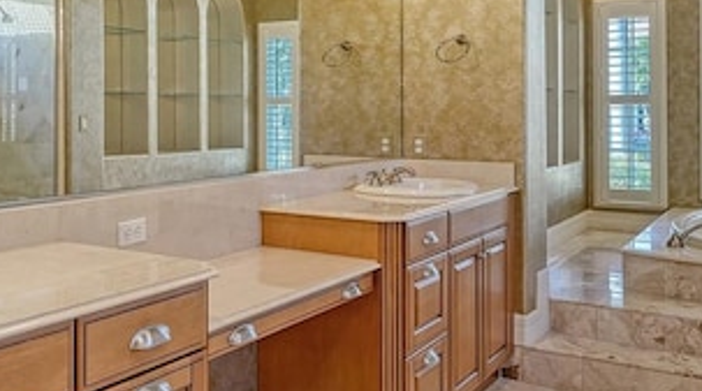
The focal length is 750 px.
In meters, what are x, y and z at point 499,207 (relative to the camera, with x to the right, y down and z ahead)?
(0.70, 0.05, 3.78)

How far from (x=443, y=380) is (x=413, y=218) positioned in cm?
78

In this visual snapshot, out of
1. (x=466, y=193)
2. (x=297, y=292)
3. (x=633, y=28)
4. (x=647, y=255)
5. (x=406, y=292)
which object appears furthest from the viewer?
(x=633, y=28)

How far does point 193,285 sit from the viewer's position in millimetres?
1818

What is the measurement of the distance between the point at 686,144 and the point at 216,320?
5.36 metres

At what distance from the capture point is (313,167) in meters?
3.61

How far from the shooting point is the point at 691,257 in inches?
179

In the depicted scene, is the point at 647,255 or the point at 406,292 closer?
the point at 406,292

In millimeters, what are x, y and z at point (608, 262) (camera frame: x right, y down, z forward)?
(1709, 436, 5421)

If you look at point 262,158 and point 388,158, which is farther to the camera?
point 388,158

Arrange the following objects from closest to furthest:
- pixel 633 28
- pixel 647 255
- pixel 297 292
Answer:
1. pixel 297 292
2. pixel 647 255
3. pixel 633 28

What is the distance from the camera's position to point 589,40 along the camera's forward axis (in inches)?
260

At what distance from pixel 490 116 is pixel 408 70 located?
1.62 ft

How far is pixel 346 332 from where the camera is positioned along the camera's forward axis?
2929 millimetres

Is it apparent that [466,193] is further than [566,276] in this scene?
No

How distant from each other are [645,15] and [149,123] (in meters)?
5.08

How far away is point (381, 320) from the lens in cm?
285

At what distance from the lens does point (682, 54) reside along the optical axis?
635cm

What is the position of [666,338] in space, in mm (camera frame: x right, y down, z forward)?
(1578, 716, 4158)

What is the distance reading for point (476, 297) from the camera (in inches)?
140

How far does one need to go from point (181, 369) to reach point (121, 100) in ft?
3.45

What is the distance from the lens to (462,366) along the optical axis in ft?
11.4

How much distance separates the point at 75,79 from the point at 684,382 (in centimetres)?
312
